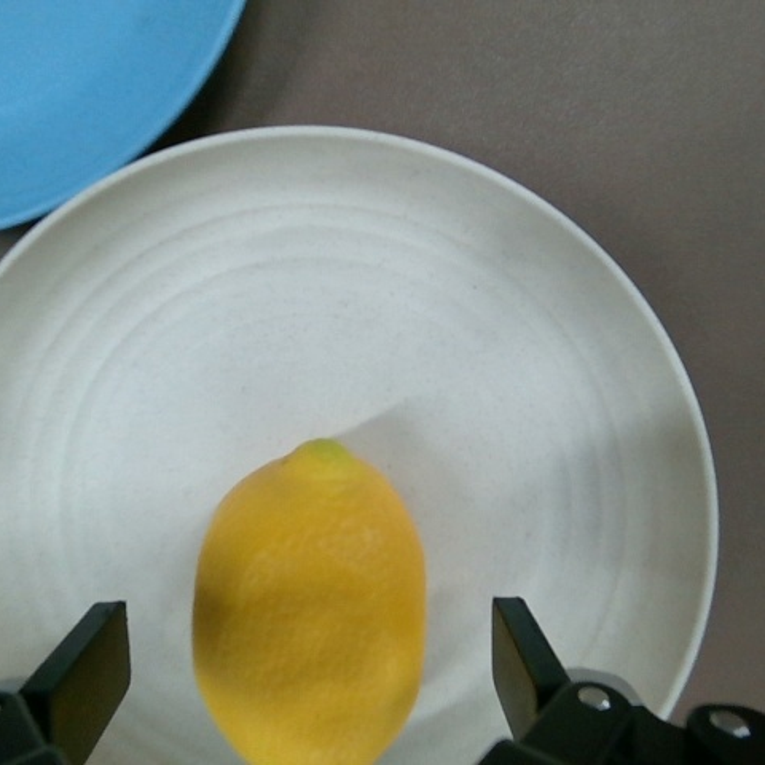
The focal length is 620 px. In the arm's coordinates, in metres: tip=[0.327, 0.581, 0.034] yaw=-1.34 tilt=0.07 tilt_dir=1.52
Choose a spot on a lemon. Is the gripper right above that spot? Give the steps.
Lemon: pixel (309, 577)
Where the gripper would land: (310, 609)
Gap right in the image ~ 0.002 m
Gap up in the image ~ 0.014 m
Image right, in the arm's axes = (cos(yaw), sin(yaw)) = (cos(-1.34), sin(-1.34)) = (0.229, -0.973)
Image up, in the arm's axes = (-sin(yaw), cos(yaw)) = (0.973, 0.229)
Move = gap right * image right + gap up * image up = 0.002 * (0.229, -0.973) + 0.014 * (0.973, 0.229) = (0.014, 0.001) m
Goal = tip + move = (0.327, 0.581) + (0.014, 0.001) = (0.341, 0.582) m
Length of the move = sqrt(0.014**2 + 0.001**2) = 0.014 m
Lined up (within 0.02 m)? 0.014 < 0.02, so yes
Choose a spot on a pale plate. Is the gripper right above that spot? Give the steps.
Pale plate: pixel (254, 294)
Where the gripper would land: (310, 609)
Gap right in the image ~ -0.018 m
Gap up in the image ~ 0.084 m
Image right, in the arm's axes = (cos(yaw), sin(yaw)) = (cos(-1.34), sin(-1.34)) = (0.229, -0.973)
Image up, in the arm's axes = (-sin(yaw), cos(yaw)) = (0.973, 0.229)
Move = gap right * image right + gap up * image up = -0.018 * (0.229, -0.973) + 0.084 * (0.973, 0.229) = (0.078, 0.037) m
Goal = tip + move = (0.327, 0.581) + (0.078, 0.037) = (0.405, 0.618) m
Length of the move = sqrt(0.078**2 + 0.037**2) = 0.086 m
Lined up (within 0.02 m)? 0.086 >= 0.02, so no
